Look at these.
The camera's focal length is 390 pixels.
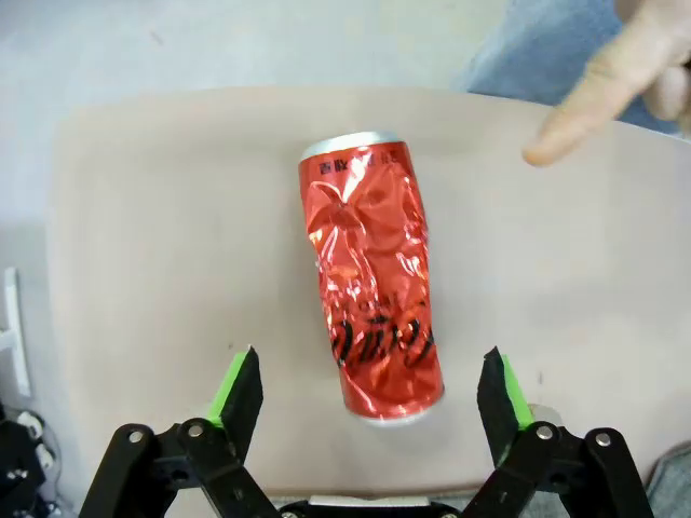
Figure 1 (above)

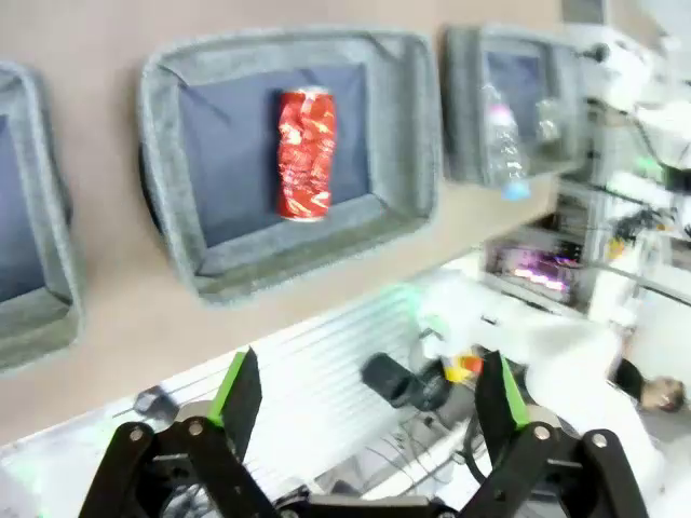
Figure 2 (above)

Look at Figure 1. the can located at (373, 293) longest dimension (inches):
5.0
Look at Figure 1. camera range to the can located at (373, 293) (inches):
6.6
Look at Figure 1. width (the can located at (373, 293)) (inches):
2.0
